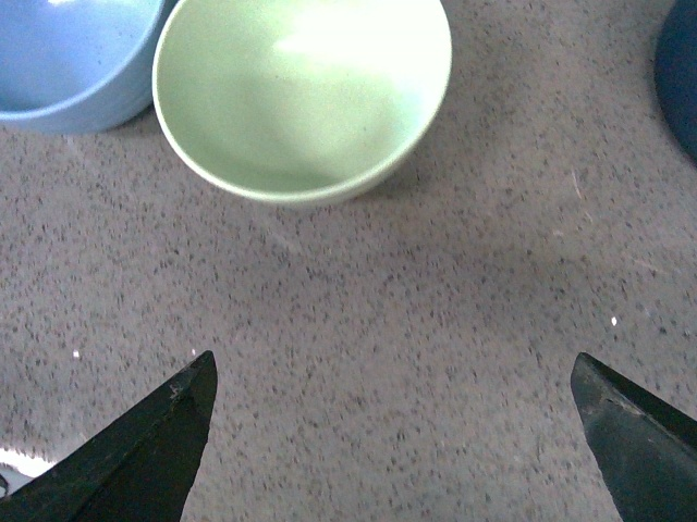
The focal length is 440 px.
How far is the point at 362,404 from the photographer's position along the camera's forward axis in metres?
0.213

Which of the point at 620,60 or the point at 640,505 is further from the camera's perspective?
the point at 620,60

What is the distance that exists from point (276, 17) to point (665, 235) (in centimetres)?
23.3

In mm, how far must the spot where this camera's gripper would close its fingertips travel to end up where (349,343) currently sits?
121

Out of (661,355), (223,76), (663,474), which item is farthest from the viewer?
(223,76)

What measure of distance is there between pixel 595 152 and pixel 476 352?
123mm

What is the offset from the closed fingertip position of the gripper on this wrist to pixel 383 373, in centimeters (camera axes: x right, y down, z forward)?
(0.9, 3.1, 11.5)

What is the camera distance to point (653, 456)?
76mm

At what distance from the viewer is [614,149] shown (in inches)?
8.87

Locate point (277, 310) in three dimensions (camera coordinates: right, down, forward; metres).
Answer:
(-0.038, 0.023, 0.227)

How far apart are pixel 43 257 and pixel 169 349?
97mm

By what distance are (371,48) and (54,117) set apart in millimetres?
165

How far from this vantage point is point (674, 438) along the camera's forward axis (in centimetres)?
7.2

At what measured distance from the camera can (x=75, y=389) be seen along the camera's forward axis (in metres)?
0.230

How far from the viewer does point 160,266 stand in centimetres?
24.0

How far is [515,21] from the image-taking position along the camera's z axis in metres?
0.247

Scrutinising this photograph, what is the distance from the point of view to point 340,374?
0.217 metres

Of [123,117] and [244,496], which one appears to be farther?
[123,117]

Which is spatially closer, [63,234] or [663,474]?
[663,474]

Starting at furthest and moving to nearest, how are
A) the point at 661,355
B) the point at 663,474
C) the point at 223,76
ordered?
the point at 223,76 > the point at 661,355 > the point at 663,474

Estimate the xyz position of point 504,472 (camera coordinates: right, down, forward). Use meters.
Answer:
(0.072, 0.096, 0.200)

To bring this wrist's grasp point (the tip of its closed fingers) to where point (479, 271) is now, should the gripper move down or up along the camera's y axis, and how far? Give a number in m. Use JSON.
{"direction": "up", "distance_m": 0.020}

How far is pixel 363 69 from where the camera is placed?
0.246 metres

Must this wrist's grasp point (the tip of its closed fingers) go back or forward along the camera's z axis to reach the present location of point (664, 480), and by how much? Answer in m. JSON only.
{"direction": "back", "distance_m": 0.026}

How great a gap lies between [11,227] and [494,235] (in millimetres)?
277

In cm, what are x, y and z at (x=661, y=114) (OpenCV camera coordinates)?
(16.5, -8.0, 22.6)

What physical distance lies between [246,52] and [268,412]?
194 millimetres
